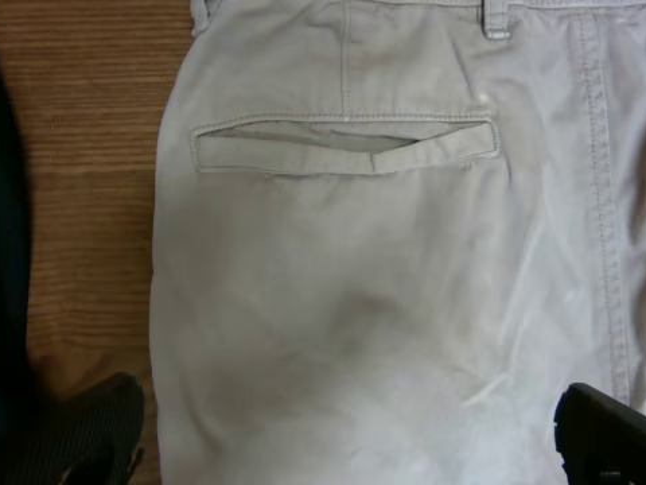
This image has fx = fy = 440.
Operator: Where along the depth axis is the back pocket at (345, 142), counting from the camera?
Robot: 22.5 centimetres
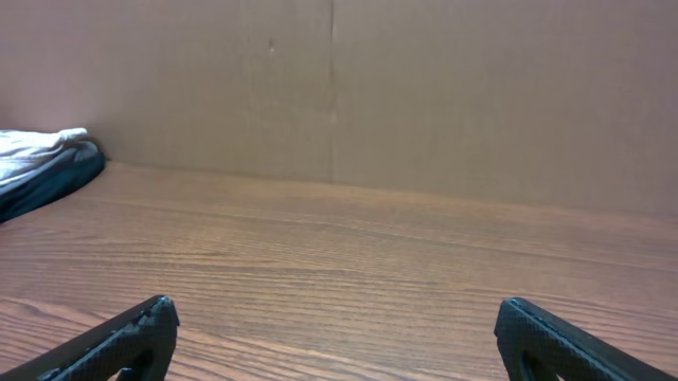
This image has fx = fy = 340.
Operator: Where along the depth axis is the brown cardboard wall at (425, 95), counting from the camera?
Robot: 55.1 centimetres
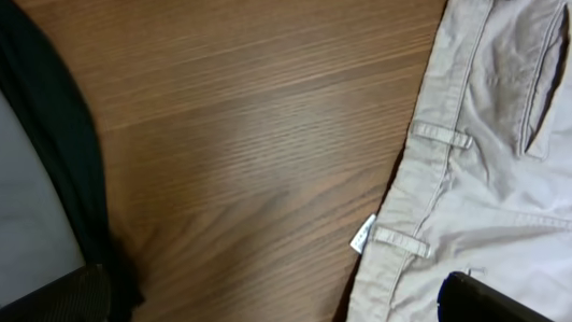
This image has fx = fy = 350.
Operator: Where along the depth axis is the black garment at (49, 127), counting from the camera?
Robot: 26.4 centimetres
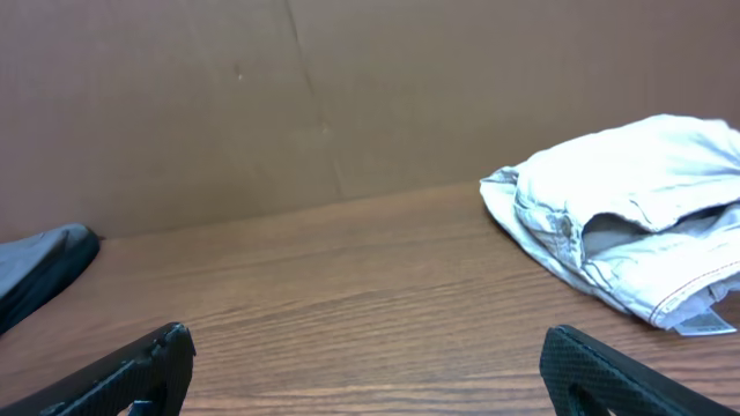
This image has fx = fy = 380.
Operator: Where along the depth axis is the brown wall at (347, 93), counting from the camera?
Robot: 56.2 centimetres
